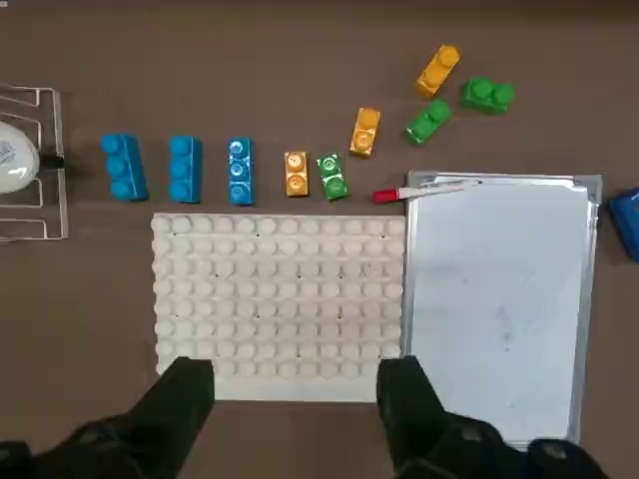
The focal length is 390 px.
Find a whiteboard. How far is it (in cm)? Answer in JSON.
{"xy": [494, 299], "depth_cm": 59.1}
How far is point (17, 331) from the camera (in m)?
0.621
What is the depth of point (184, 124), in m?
0.588
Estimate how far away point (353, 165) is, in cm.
59.4
